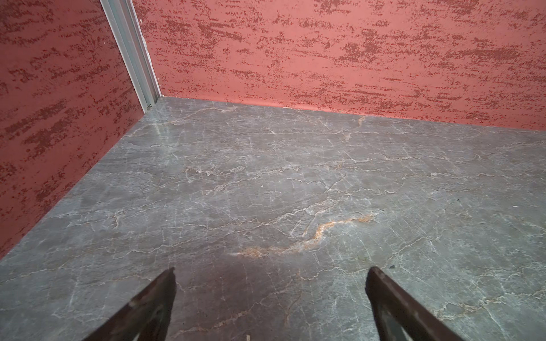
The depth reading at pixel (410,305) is 6.8 centimeters.
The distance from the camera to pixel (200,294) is 17.0 centimeters.
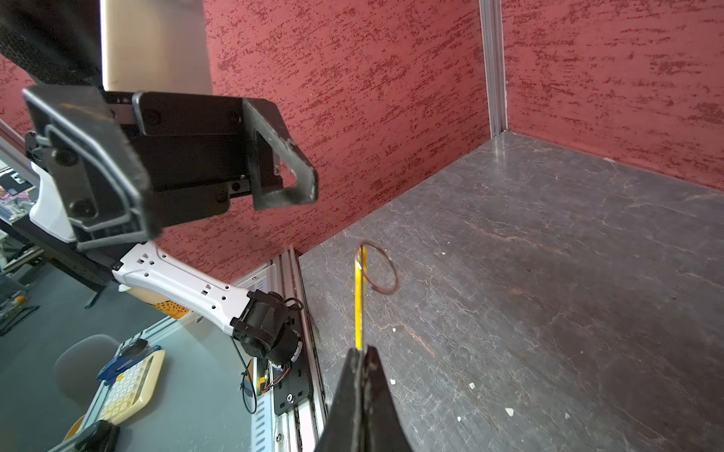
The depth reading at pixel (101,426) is 52.1 centimeters.
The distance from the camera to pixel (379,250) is 59.9 centimeters.
